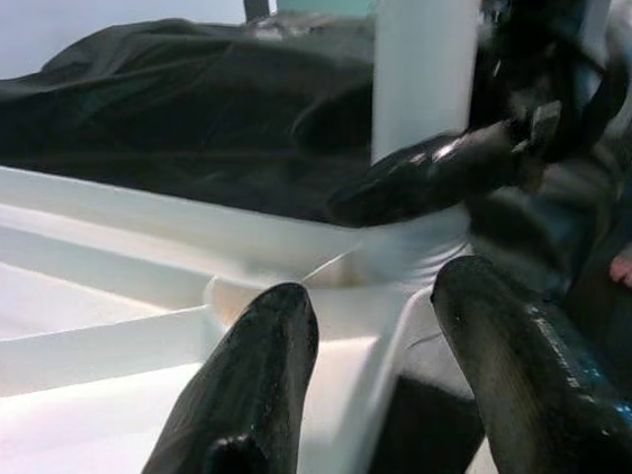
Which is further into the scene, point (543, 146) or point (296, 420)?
Point (543, 146)
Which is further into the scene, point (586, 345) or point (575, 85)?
Point (575, 85)
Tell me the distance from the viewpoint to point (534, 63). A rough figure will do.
0.16 m
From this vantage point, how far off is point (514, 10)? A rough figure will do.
0.16 m
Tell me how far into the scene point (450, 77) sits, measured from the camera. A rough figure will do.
0.15 m
